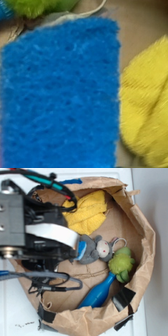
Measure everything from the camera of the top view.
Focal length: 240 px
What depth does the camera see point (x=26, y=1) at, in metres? Looks like 0.140 m.
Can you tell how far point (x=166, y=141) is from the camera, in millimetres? Looks like 147 mm.
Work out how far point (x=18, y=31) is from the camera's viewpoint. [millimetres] 169 mm.
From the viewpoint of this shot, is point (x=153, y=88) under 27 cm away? Yes
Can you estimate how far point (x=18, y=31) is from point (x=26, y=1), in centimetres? Straight line: 3.4 cm.
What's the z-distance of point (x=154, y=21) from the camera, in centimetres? Point (x=154, y=21) sits about 20.1 cm away.
